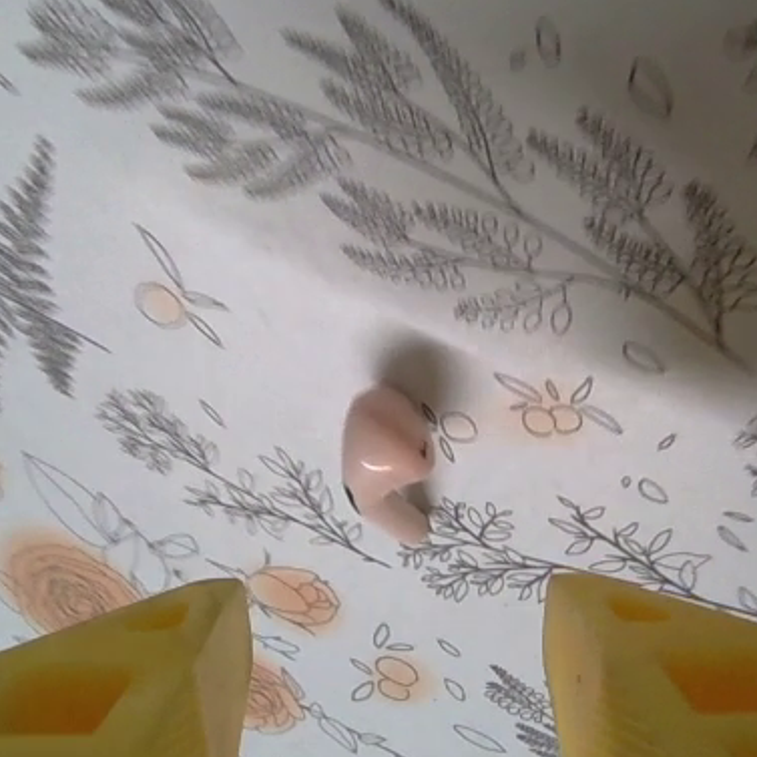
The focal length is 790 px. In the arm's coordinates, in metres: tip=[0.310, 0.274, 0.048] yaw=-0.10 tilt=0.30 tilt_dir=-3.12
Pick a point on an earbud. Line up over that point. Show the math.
Earbud: at (386, 458)
Going straight down, the gripper lands at: (460, 437)
Offset right in the image ≈ -0.008 m
Offset up in the image ≈ 0.005 m (measured parallel to the ground, though from here the point appears below the landing spot)
Image right, in the arm's axes = (cos(yaw), sin(yaw)) = (cos(-0.10), sin(-0.10)) = (0.995, -0.100)
Image up, in the arm's axes = (-sin(yaw), cos(yaw)) = (0.100, 0.995)
Move = offset right × image right + offset up × image up = -0.008 × (0.995, -0.100) + 0.005 × (0.100, 0.995) = (-0.007, 0.006) m
New position = tip + move = (0.310, 0.274) + (-0.007, 0.006) = (0.303, 0.280) m
Length of the move = √((-0.007)² + 0.006²) = 0.009 m
Lined up before the move (within 0.02 m)? 0.009 < 0.02, so yes
